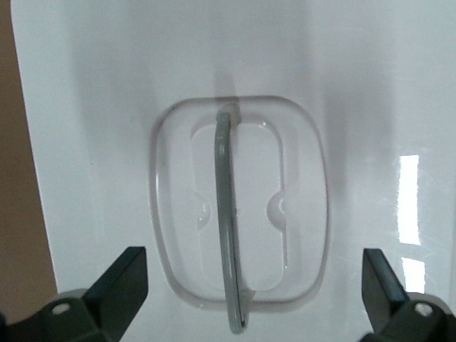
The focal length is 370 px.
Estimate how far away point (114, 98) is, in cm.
19.1
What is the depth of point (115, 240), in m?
0.212
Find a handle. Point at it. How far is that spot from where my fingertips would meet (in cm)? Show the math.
Where the fingertips would meet: pixel (254, 268), depth ≈ 16.4 cm
Handle: pixel (238, 295), depth ≈ 20.7 cm
Ahead = object depth − fingertip depth = 20.7 − 16.4 = 4.3 cm
Right of the fingertips ≈ -1.2 cm
Down from the fingertips ≈ 3.2 cm
Distance = √(ahead² + right² + down²) = √(4.3² + (-1.2)² + 3.2²) = 5.5 cm
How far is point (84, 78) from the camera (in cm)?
18.8
